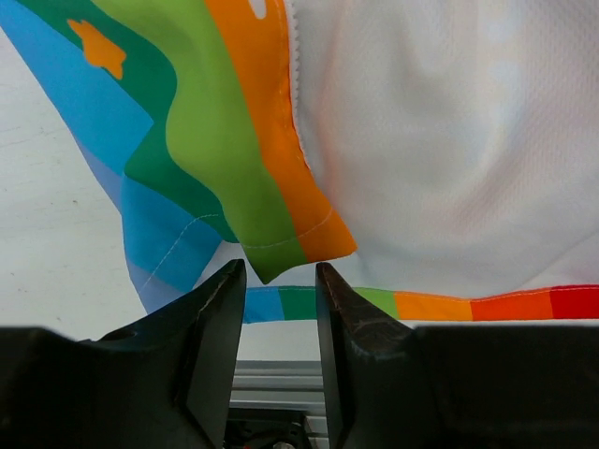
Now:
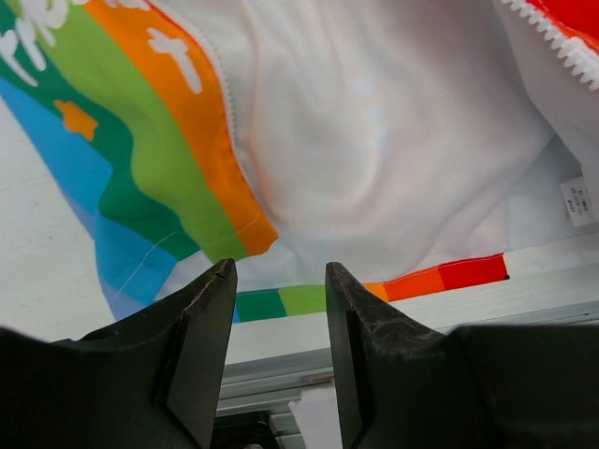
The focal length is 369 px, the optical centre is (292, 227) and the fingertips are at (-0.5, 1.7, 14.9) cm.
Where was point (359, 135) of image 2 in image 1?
[483, 105]
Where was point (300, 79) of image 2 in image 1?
[410, 16]
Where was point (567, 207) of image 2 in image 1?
out of view
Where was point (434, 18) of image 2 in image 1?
out of view
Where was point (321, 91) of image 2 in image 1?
[438, 35]
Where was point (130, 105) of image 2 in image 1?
[170, 28]
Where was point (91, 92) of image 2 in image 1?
[114, 7]
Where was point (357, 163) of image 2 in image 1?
[473, 145]
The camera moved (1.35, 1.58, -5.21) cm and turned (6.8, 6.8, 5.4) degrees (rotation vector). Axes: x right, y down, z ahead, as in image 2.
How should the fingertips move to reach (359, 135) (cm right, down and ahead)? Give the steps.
Same point in image 1: (483, 105)
Lens distortion: small
Corrected for the turn = (483, 105) rotated by (-6.8, -6.8, -5.4) degrees = (416, 143)
Shift in x = 416 - 359 = 57 px
Pixels from centre = 416 - 292 = 124 px
Depth = (focal length * move right - pixels from centre * move ahead) / shift = (369 * 1.35 - 124 * (-5.21)) / 57 = (498.15 - (-646.04)) / 57 = 1144.19 / 57 = 20.1 cm
Right of the camera = (x - centre x) * depth / focal length = (359 - 292) * 20.1 / 369 = 3.6 cm
Down from the camera = (y - centre y) * depth / focal length = (135 - 227) * 20.1 / 369 = -5.0 cm
Offset = (right, down, depth) - fingertips = (3.6, -5.0, 20.1) - (-0.5, 1.7, 14.9) = (4.1, -6.7, 5.2) cm
Would the fingertips close on that exact spot? no
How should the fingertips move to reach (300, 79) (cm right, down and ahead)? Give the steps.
Same point in image 1: (410, 16)
Lens distortion: small
Corrected for the turn = (410, 16) rotated by (-6.8, -6.8, -5.4) degrees = (341, 68)
Shift in x = 341 - 300 = 41 px
Pixels from centre = 341 - 292 = 49 px
Depth = (focal length * move right - pixels from centre * move ahead) / shift = (369 * 1.35 - 49 * (-5.21)) / 41 = (498.15 - (-255.29)) / 41 = 753.44 / 41 = 18.4 cm
Right of the camera = (x - centre x) * depth / focal length = (300 - 292) * 18.4 / 369 = 0.4 cm
Down from the camera = (y - centre y) * depth / focal length = (79 - 227) * 18.4 / 369 = -7.4 cm
Offset = (right, down, depth) - fingertips = (0.4, -7.4, 18.4) - (-0.5, 1.7, 14.9) = (0.9, -9.1, 3.5) cm
Would the fingertips close on that exact spot? no
